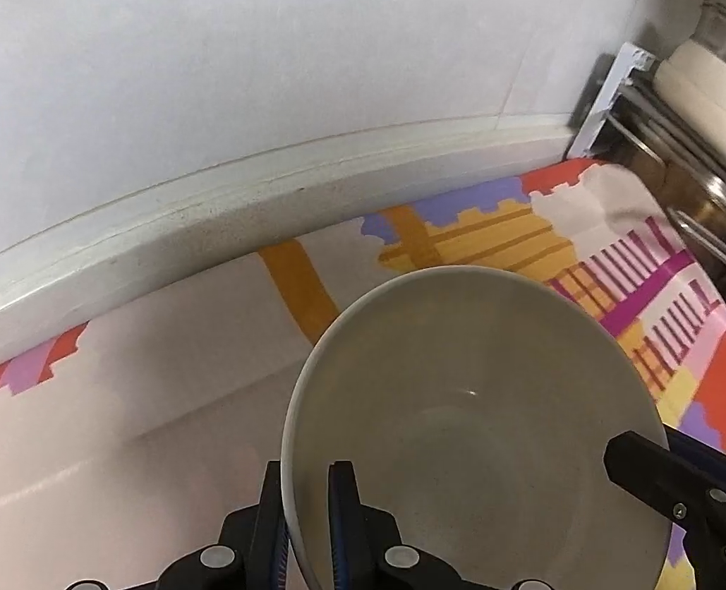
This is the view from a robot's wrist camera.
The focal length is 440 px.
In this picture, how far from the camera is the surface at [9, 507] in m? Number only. 0.124
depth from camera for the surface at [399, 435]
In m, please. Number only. 0.153
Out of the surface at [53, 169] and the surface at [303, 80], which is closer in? surface at [53, 169]
